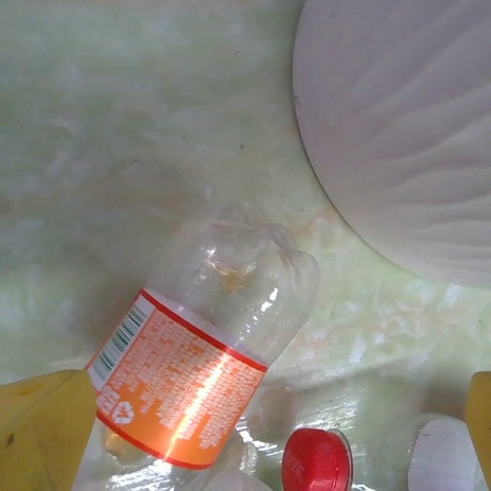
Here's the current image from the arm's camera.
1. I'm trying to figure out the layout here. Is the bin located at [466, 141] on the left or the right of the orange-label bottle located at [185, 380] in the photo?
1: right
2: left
1
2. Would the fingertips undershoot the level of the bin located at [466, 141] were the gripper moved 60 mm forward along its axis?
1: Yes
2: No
2
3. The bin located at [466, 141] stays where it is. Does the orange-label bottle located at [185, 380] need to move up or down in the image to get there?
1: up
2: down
1
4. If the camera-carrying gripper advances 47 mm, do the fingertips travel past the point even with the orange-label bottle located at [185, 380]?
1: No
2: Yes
2
